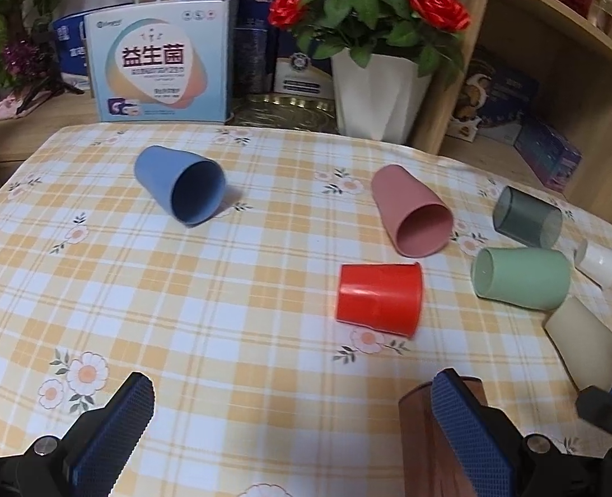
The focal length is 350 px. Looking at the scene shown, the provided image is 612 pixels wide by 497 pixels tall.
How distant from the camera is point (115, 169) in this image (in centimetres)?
40.8

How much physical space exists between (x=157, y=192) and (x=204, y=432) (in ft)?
0.754

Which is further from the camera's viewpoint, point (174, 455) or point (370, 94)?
point (370, 94)

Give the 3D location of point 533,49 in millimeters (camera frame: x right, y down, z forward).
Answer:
(572, -509, 616)

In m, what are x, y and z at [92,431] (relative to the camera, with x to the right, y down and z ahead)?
(-0.055, 0.046, 0.067)

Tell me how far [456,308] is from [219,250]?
0.796ft

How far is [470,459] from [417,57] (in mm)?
451

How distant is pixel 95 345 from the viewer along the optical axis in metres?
0.237

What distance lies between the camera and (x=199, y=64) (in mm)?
506

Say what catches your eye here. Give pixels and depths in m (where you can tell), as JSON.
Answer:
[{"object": "dark green cup", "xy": [527, 216], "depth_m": 0.389}, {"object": "boxed product", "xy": [162, 65], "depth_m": 0.501}, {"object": "brown cup", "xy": [433, 454], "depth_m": 0.199}, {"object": "white cup", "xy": [599, 263]}, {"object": "blue cup", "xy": [180, 192]}, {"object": "mint cup", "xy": [521, 277], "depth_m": 0.300}]

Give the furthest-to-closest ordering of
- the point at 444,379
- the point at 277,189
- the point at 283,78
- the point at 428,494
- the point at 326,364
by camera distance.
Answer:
the point at 283,78
the point at 277,189
the point at 326,364
the point at 428,494
the point at 444,379

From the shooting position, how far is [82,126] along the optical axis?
0.500 m

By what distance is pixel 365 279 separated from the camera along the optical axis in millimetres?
264

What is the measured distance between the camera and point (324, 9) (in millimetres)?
360

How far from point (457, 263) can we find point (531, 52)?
2.288 ft

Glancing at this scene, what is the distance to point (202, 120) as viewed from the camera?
58.1 centimetres

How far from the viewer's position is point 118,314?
262 millimetres

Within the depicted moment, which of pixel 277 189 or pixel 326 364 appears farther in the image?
pixel 277 189
